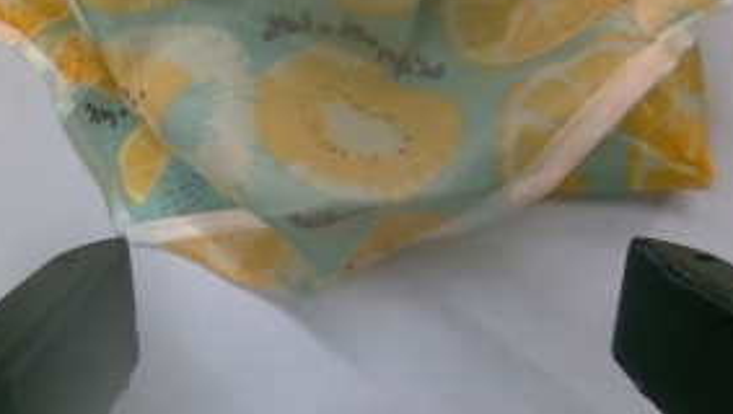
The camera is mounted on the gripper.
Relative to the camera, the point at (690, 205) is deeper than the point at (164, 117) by 4.4 centimeters.
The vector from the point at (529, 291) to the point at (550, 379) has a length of 2.5 centimeters.
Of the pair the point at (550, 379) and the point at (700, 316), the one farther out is the point at (550, 379).
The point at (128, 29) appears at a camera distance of 12.3 centimeters.
